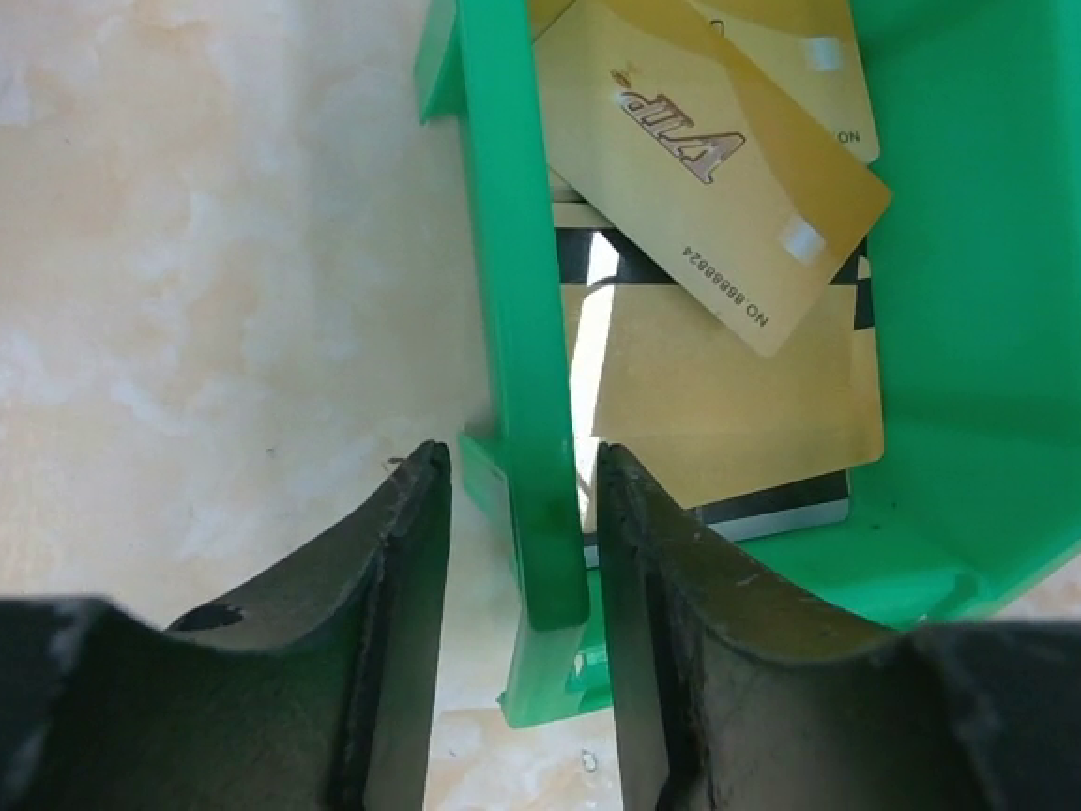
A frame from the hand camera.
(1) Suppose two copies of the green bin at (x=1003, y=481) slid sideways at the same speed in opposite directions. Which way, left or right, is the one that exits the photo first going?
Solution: right
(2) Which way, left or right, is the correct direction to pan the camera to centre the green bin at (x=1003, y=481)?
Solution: right
